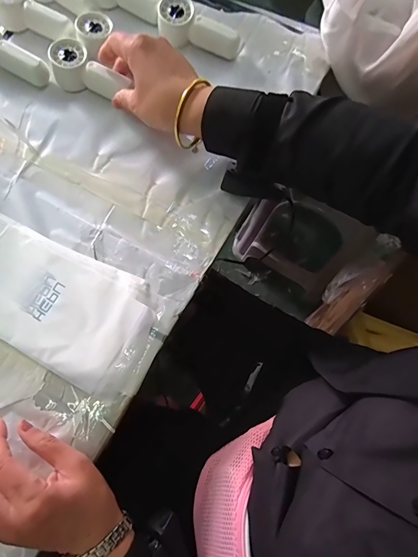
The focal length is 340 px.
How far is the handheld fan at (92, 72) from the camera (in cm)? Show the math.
Endpoints: (48, 47), (113, 97)
Actual size ~ 10.3 cm
Apparent size = sqrt((113 - 48)**2 + (97 - 47)**2) = 82 px
Distance from the camera = focal length * actual size / apparent size = 340 * 10.3 / 82 = 42.7 cm
